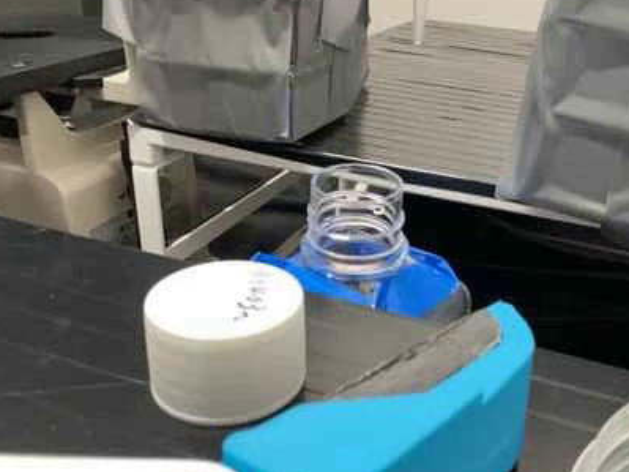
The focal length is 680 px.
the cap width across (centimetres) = 4
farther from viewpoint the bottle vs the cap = bottle
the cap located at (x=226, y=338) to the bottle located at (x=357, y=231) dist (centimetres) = 10
